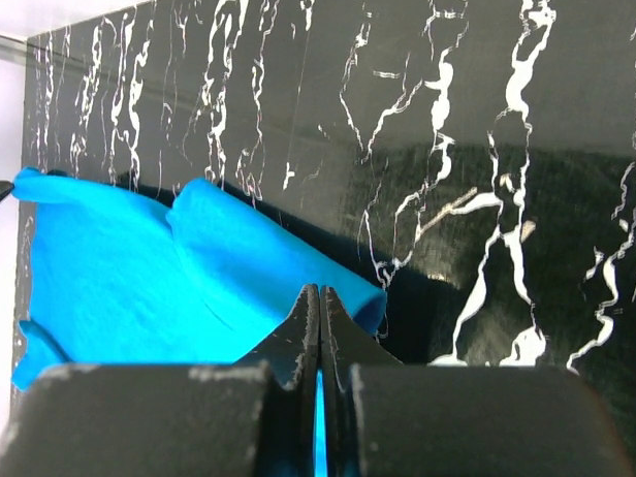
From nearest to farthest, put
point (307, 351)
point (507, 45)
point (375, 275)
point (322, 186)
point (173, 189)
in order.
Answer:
point (307, 351) → point (507, 45) → point (375, 275) → point (322, 186) → point (173, 189)

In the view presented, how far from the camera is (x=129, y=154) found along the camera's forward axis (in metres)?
0.392

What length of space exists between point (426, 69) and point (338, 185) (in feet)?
0.241

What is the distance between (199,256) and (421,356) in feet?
0.529

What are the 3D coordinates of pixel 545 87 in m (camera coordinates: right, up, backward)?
(0.090, 0.059, -0.157)

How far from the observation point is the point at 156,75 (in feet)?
1.171

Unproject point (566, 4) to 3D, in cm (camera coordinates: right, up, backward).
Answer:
(9.5, 8.9, -15.2)

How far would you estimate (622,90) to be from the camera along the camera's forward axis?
0.141 meters

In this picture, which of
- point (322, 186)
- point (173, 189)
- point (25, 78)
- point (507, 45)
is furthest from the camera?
point (25, 78)

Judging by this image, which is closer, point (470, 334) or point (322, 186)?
point (470, 334)

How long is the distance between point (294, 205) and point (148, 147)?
0.637 ft

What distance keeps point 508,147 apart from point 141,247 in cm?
32.1

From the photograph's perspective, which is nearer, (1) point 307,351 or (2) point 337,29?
(1) point 307,351

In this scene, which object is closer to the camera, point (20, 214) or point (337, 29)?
point (337, 29)

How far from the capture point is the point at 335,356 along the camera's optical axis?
8.3cm

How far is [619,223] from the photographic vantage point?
0.141 m

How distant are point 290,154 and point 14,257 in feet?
2.134

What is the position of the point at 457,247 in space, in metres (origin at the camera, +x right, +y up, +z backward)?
(0.063, -0.004, -0.181)

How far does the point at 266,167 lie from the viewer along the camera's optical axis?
263 millimetres

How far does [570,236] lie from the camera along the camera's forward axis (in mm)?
152

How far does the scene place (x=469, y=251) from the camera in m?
0.177

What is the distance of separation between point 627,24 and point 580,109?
1.19 inches

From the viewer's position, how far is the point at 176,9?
1.099 ft
